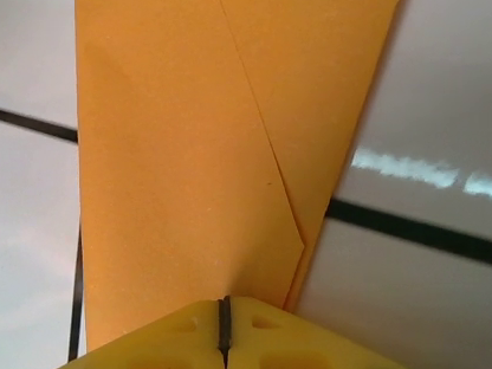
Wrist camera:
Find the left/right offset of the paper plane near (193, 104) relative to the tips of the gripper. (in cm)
Left by 0.7 cm

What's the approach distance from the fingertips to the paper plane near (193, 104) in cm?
2.1 cm

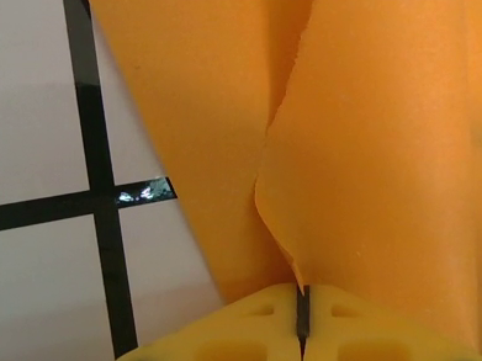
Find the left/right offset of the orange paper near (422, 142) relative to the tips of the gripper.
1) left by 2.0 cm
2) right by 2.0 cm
2

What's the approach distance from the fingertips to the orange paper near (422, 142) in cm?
0.6 cm

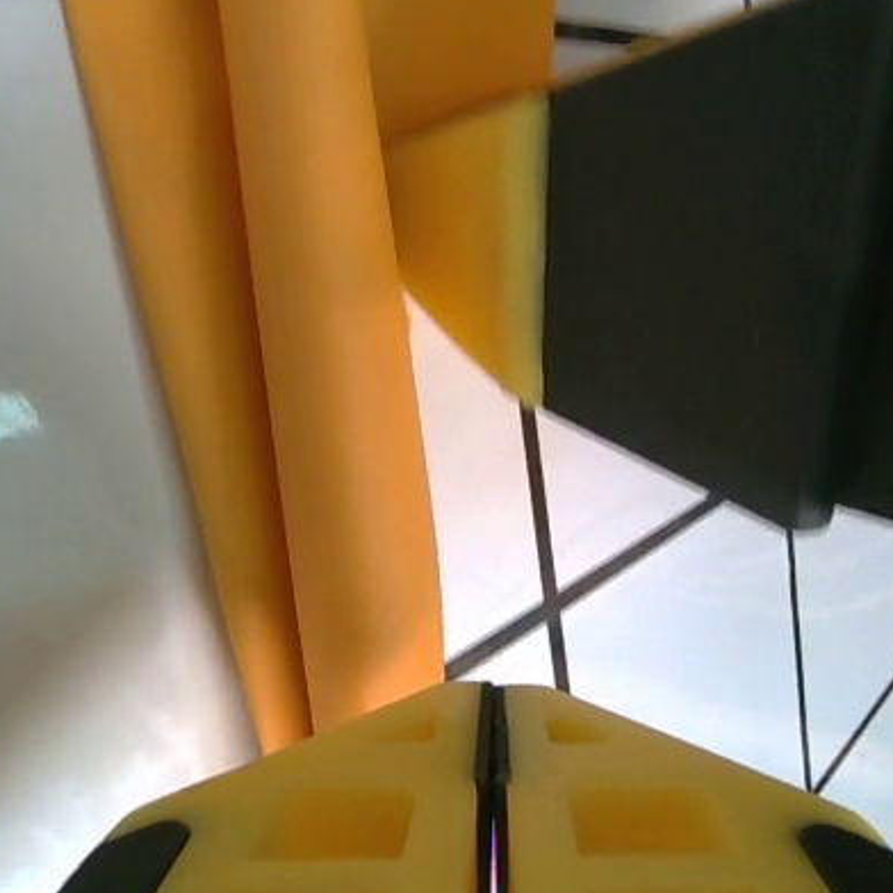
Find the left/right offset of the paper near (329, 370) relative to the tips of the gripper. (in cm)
Left by 1.9 cm

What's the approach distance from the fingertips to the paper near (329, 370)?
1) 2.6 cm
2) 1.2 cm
1

